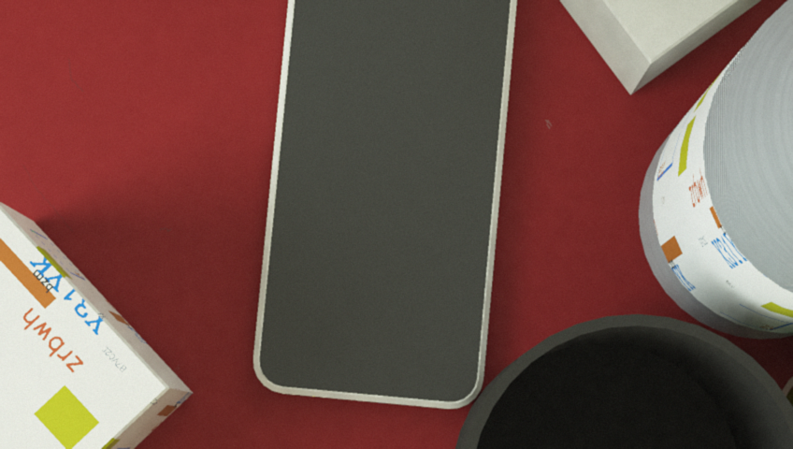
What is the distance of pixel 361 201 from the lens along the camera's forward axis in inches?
26.35

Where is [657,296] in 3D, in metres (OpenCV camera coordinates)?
(0.081, 0.022, 0.674)

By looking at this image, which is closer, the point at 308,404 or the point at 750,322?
the point at 750,322

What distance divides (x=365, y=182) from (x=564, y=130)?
65 millimetres

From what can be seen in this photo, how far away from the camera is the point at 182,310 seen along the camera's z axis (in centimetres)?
67.5

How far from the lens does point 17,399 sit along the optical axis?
60.6 cm

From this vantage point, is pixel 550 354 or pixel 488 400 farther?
pixel 550 354

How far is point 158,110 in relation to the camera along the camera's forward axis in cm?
68.1

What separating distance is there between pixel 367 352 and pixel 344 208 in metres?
0.04

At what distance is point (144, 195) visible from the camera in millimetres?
678

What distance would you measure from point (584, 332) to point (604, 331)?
0.074 ft

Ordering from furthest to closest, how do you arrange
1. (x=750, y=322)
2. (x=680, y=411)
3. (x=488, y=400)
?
(x=680, y=411)
(x=750, y=322)
(x=488, y=400)

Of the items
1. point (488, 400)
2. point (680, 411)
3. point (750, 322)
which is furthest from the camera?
point (680, 411)

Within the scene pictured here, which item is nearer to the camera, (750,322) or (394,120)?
(750,322)

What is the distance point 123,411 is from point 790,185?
0.714 ft

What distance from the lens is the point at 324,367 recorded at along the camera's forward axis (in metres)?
0.66

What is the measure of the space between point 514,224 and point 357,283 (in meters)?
0.05

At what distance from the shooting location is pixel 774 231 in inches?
19.08

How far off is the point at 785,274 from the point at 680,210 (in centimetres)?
7.8

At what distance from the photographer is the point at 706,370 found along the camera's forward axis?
62.7 centimetres

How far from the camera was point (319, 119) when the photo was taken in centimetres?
67.2

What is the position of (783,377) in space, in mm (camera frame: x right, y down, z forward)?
(119, 47, 672)

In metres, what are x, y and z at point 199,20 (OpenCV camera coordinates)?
(-0.062, -0.064, 0.684)
